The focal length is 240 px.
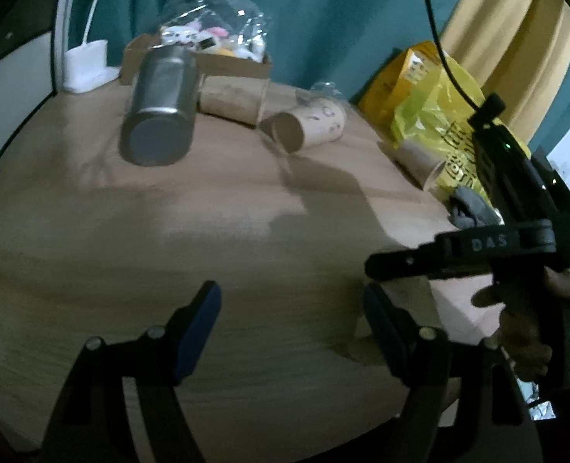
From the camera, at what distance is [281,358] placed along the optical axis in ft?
0.475

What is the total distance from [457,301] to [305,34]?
0.553 meters

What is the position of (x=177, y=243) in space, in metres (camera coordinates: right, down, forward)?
(-0.081, 0.009, 0.166)

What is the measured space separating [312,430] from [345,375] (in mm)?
50

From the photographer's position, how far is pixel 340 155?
327 mm

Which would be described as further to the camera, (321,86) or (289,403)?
(321,86)

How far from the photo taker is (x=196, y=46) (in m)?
0.257

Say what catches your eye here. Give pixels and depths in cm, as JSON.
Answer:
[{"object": "steel flask", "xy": [158, 109], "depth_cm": 15.1}, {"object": "snack box", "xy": [214, 59], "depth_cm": 27.8}, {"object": "wooden table", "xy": [175, 227], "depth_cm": 17.4}, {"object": "yellow bag", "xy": [441, 127], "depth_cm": 36.9}]

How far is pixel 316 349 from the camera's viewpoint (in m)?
0.156

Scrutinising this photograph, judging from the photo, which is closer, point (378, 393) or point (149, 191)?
point (378, 393)

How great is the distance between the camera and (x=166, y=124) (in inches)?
6.37

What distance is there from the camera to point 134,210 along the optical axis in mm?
166

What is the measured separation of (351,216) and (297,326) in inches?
5.51

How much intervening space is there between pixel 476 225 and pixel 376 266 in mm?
320

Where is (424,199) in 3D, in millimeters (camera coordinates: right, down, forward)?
(234, -53, 348)

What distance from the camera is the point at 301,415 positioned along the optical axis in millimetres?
123

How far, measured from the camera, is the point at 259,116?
26.5 cm

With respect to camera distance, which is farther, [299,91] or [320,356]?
[299,91]
